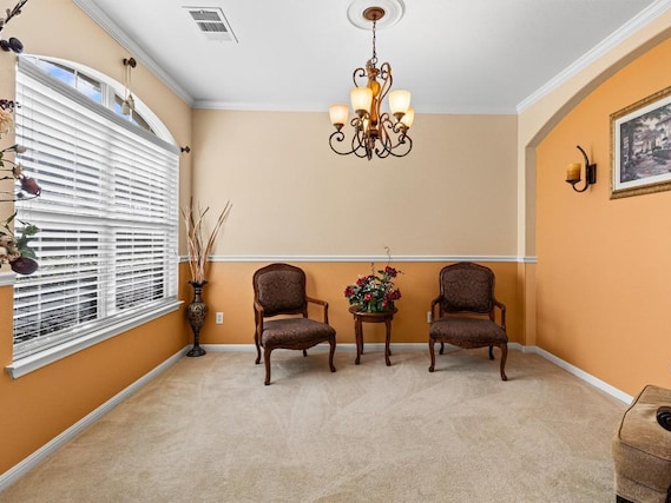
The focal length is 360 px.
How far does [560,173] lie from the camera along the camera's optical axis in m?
3.42

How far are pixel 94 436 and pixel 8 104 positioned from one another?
2006 mm

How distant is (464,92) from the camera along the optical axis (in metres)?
3.52

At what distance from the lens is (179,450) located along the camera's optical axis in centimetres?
210

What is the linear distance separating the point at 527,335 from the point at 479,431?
199 cm

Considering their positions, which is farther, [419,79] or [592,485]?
[419,79]

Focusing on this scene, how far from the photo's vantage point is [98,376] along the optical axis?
2.48 m

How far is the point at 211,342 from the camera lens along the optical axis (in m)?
3.97

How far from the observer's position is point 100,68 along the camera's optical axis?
2.47 m

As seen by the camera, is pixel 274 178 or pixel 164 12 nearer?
pixel 164 12

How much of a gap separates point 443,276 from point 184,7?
311cm

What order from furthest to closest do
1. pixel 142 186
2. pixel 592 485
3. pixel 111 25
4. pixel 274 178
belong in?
1. pixel 274 178
2. pixel 142 186
3. pixel 111 25
4. pixel 592 485

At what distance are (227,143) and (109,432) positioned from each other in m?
2.82

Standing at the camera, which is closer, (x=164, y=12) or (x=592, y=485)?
(x=592, y=485)

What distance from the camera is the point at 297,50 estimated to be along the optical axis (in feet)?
9.16

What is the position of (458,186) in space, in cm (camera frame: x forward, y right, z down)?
(393, 135, -71)

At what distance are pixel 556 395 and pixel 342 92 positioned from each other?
326 centimetres

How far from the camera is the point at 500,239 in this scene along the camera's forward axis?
3.96 metres

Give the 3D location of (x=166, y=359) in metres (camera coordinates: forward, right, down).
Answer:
(3.42, -1.57, 1.01)

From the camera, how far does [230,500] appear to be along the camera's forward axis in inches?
66.8

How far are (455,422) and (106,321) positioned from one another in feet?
8.20

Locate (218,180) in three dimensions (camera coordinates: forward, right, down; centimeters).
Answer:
(391, -124, -76)

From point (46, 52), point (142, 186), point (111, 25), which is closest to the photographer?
point (46, 52)
